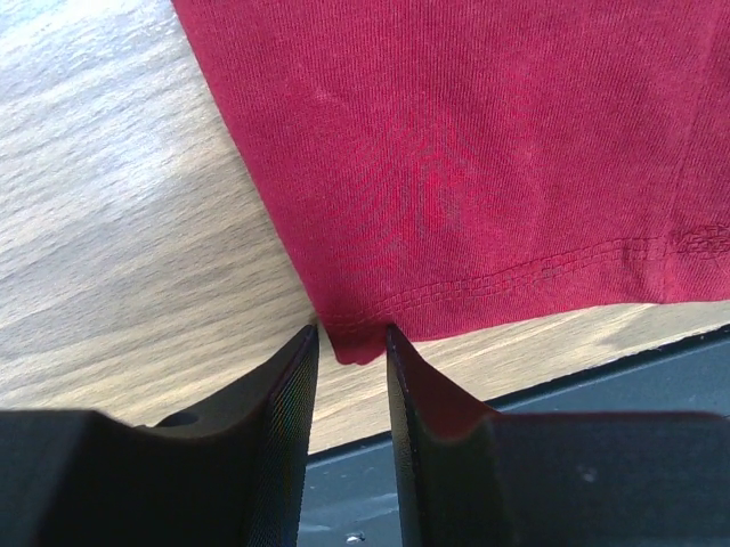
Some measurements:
How far is the spot at pixel <402, 266> from me, looking through this camera, in millimetres? Just the number. 133
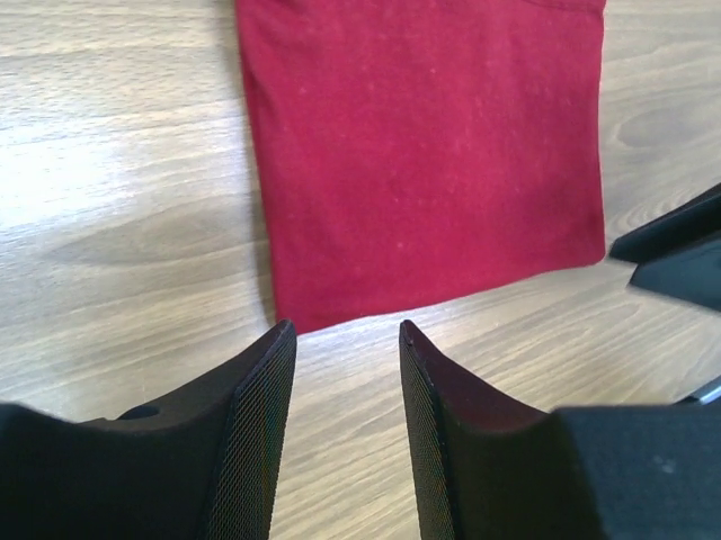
How far is the spot at pixel <338, 502> from me, looking through this camera, in millimetres? Just the number. 265
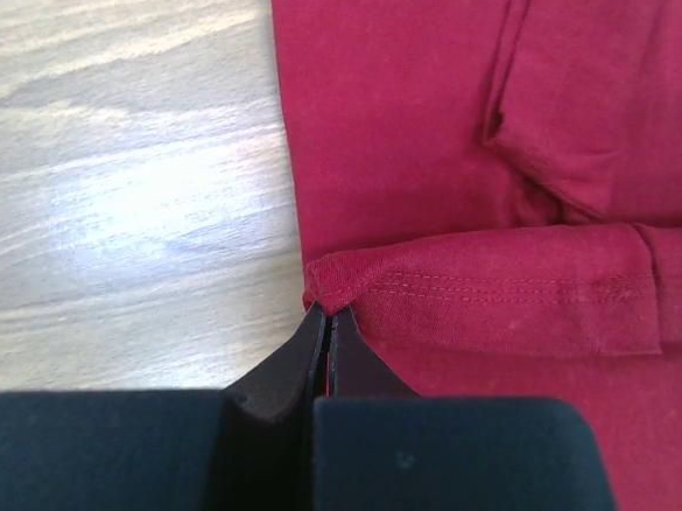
How far is the spot at pixel <642, 170> from me, looking through this camera, in millimetres? Just the number. 201
